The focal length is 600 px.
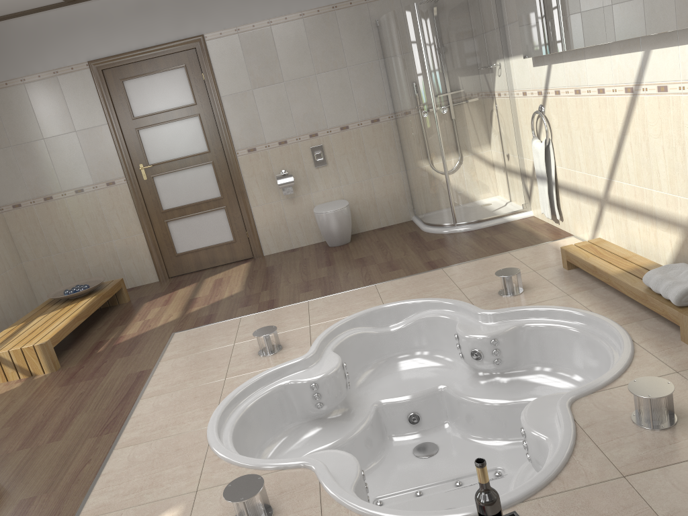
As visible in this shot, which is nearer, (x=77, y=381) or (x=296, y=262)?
(x=77, y=381)

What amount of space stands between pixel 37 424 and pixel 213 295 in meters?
1.90

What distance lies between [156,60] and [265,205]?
1.65 m

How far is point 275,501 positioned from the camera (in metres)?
2.21

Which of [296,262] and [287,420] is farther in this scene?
[296,262]

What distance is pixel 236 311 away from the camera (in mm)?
4462

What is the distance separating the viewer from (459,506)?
113 inches

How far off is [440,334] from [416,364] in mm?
260

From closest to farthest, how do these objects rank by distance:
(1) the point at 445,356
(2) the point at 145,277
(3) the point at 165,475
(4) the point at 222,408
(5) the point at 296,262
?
(3) the point at 165,475 → (4) the point at 222,408 → (1) the point at 445,356 → (5) the point at 296,262 → (2) the point at 145,277

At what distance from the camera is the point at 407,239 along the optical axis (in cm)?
532

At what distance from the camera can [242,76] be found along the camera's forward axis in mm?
5506

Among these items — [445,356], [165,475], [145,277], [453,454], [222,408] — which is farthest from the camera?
[145,277]

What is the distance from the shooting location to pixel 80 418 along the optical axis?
3.28 meters

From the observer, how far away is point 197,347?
3.92 meters

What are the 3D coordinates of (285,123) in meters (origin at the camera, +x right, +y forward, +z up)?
(-0.55, 5.64, 1.27)

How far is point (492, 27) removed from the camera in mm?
4736

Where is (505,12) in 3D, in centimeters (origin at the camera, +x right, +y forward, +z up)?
(126, 465, 192)

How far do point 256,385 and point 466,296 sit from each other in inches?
55.5

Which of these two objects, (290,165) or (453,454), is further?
(290,165)

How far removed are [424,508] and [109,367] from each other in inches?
88.4

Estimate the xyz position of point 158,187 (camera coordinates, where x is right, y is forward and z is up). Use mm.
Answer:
(-1781, 5734, 682)

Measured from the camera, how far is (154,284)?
5.85 m

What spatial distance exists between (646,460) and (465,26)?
3715 mm
